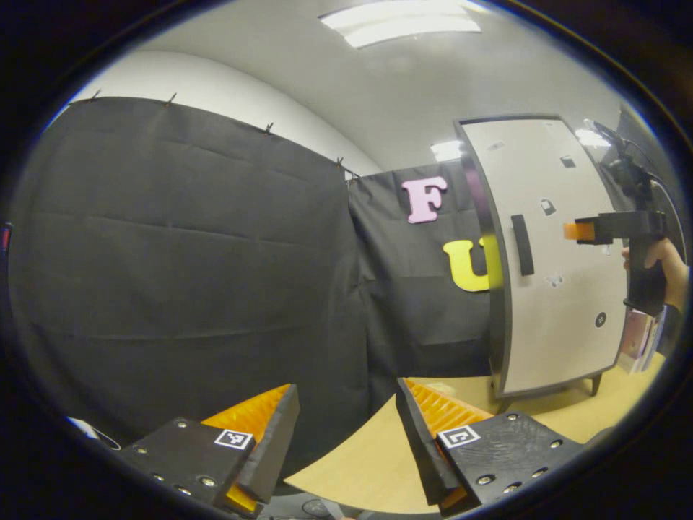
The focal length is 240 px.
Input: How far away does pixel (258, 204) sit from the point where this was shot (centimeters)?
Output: Roughly 102.8 centimeters.
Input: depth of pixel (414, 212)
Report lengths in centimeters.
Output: Roughly 139.4 centimeters.
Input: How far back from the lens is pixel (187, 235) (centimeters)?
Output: Roughly 70.6 centimeters.
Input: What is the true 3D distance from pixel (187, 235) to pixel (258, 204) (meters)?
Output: Roughly 0.415 meters.
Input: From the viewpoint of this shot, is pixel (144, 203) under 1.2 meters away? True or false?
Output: True.
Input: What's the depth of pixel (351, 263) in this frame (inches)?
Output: Roughly 55.6 inches.
